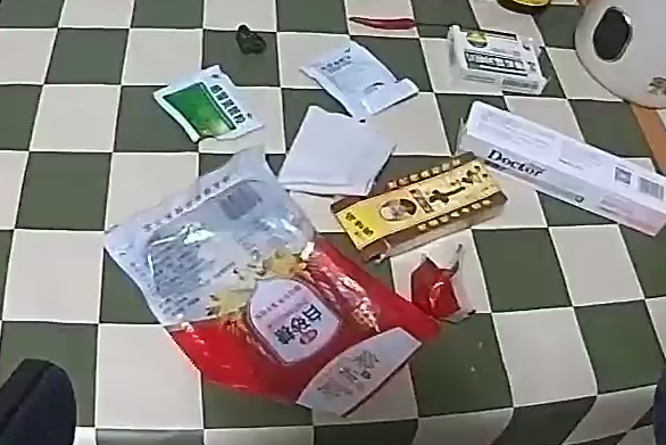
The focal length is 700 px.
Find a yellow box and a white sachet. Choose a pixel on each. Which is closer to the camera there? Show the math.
Yellow box: pixel (422, 205), depth ~ 55.4 cm
White sachet: pixel (359, 76), depth ~ 66.2 cm
Depths: 55.4 < 66.2
Closer: yellow box
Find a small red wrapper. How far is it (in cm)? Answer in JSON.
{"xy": [436, 286], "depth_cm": 51.1}
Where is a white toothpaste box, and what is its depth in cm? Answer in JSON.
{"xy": [567, 172], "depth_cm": 59.1}
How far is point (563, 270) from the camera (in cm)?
56.1
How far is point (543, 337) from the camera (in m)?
0.518
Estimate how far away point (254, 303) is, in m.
0.488
